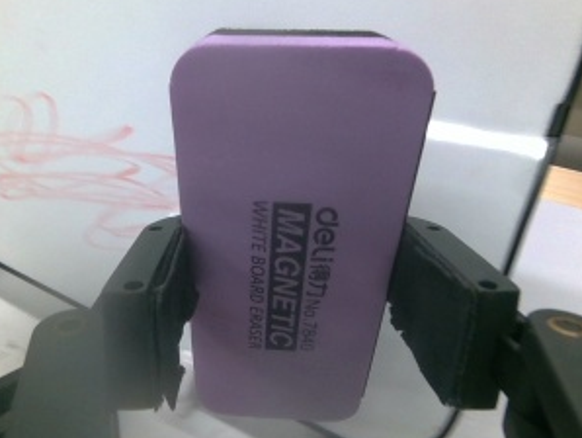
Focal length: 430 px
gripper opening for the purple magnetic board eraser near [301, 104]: 1.8 inches
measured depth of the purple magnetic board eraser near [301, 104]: 3.1 inches
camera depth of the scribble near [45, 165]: 9.2 inches
